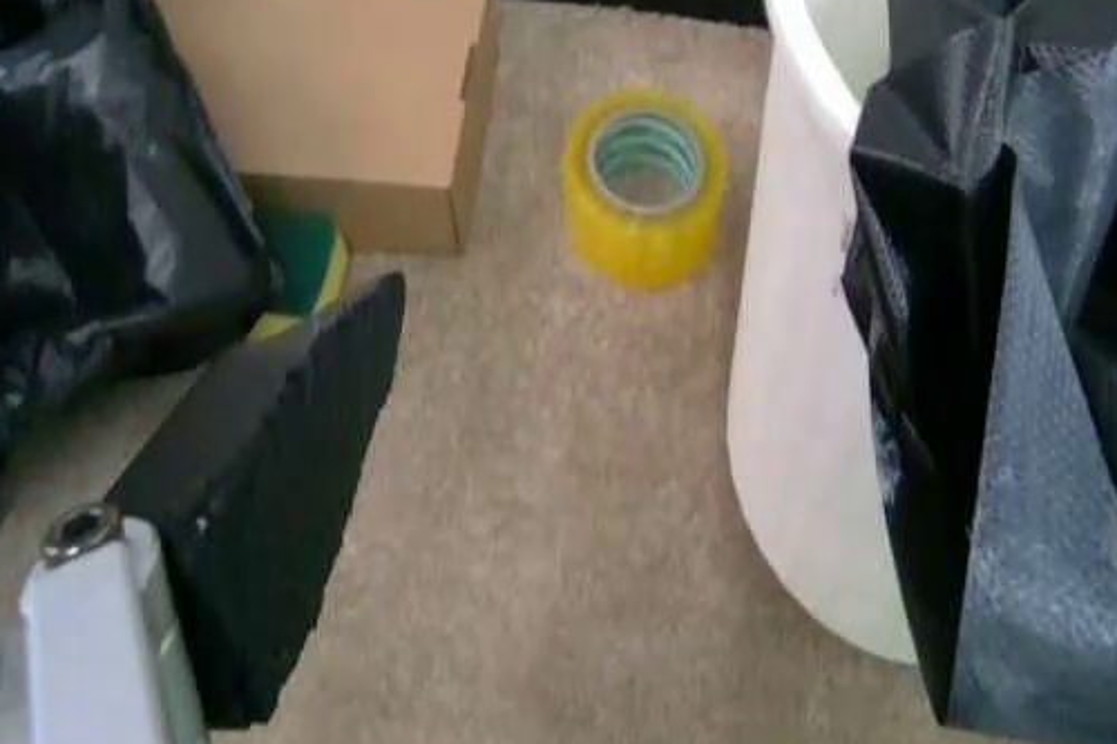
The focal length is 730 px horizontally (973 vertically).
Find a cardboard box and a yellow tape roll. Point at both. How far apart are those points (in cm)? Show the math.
Cardboard box: pixel (340, 72), depth ≈ 54.3 cm
Yellow tape roll: pixel (648, 242), depth ≈ 51.6 cm
Offset in the image plane ≈ 25.0 cm
Depth offset = 54.3 − 51.6 = 2.7 cm
Straight-line distance = √(offset in the image plane² + depth offset²) = √(25.0² + 2.7²) = 25.1 cm
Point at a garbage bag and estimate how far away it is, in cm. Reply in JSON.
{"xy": [86, 246], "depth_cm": 41.2}
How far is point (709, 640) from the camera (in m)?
0.424
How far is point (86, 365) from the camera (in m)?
0.385
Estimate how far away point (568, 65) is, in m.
0.650
